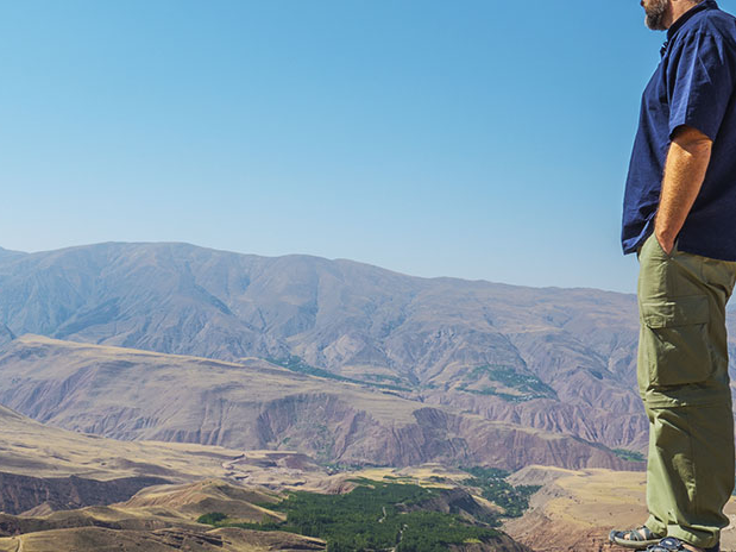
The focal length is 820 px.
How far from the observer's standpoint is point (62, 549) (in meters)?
64.7

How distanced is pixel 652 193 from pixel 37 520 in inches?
3153

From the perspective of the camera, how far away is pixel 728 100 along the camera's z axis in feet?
13.9

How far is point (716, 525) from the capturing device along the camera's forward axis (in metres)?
4.39

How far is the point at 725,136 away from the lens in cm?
432

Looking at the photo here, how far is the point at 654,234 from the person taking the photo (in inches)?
172

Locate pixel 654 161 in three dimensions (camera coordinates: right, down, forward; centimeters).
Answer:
(154, -62, 453)

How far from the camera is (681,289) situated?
4296mm

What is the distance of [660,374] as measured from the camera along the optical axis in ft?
14.2

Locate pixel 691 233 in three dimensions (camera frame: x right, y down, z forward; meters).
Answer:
(1.63, -0.22, 4.29)

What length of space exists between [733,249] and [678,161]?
0.55 m

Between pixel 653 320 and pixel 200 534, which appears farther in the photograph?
pixel 200 534

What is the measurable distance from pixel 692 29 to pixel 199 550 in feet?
239

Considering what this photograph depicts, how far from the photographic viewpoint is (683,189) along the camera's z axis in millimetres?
4185

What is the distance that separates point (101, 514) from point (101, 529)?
846 centimetres

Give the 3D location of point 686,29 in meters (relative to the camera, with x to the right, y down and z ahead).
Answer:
(1.67, -1.31, 4.43)

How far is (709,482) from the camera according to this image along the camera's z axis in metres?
4.28

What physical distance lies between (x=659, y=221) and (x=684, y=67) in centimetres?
80

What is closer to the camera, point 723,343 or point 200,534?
point 723,343

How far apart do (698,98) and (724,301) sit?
1.09m
